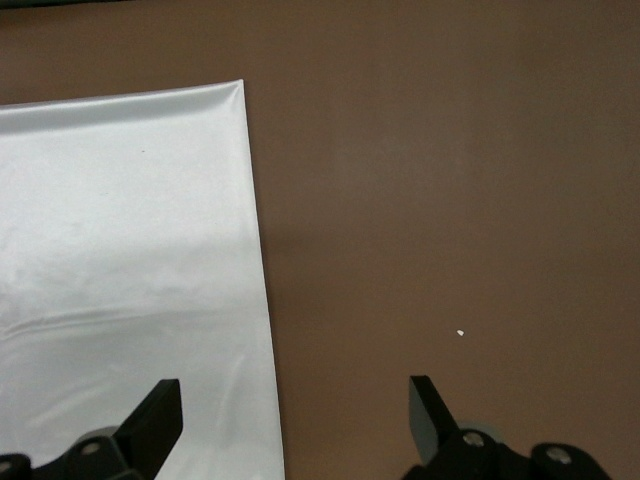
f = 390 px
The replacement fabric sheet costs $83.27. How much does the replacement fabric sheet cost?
The replacement fabric sheet costs $83.27.
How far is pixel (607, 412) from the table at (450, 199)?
42.6 centimetres
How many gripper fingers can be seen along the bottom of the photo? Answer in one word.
Two
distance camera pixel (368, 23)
55.2 centimetres
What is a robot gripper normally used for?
It is normally used for grasping and moving objects.
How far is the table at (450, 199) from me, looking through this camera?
57.7 centimetres
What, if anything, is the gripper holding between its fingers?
The gripper isn't holding anything between its fingers.
